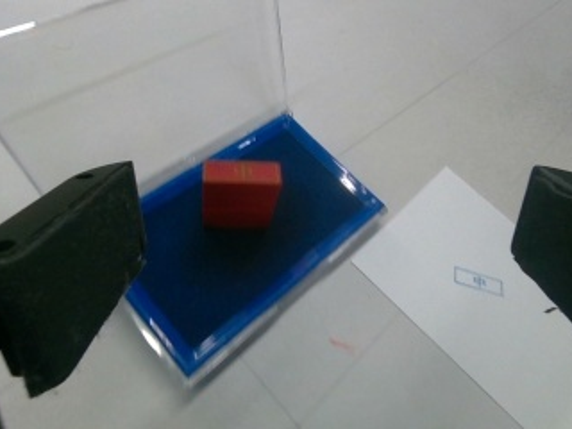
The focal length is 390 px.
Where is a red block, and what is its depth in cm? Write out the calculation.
Pixel: (240, 183)
Opposite edges: (202, 194), (277, 194)
Size in pixels = 277 - 202 = 75 px
Actual size ~ 3.3 cm
Distance = focal length * actual size / size in pixels = 390 * 3.3 / 75 = 17.2 cm
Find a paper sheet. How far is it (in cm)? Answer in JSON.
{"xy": [437, 261], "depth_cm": 22.4}
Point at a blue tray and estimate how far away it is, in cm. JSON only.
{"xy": [218, 272], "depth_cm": 18.1}
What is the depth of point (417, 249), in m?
0.225
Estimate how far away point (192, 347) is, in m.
0.163
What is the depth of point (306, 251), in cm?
19.5
